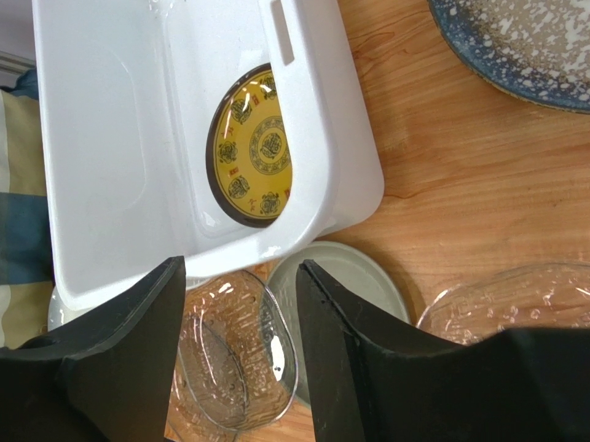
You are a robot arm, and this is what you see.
Going from the plastic bin at (142, 59) to the small grey plate at (342, 259) in camera left/right, up/down and forward/back terms: 0.207 m right, 0.237 m down and 0.177 m back.
Left/right direction to push the yellow patterned plate at (249, 160) to the plastic bin at (142, 59): left.
In image terms, the vertical direction the yellow patterned plate at (249, 160) must move to reach the plastic bin at (142, 59) is up.
